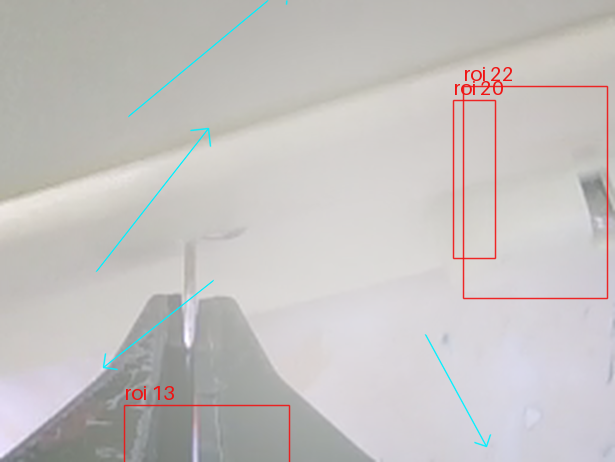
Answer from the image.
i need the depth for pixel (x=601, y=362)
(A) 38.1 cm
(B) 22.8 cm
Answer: B
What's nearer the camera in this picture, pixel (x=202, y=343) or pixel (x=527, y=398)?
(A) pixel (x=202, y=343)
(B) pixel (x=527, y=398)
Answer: A
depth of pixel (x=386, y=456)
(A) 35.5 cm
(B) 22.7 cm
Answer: B
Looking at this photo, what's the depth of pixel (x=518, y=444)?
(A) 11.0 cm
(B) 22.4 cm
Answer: B
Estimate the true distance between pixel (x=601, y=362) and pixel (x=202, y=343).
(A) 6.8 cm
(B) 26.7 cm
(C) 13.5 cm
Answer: C
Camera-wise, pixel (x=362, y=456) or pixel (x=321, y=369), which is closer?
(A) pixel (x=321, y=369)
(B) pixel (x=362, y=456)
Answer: B
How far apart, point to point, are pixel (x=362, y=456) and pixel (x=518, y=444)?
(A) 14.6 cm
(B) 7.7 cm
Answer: A
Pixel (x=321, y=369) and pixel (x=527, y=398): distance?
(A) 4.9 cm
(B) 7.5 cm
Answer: A
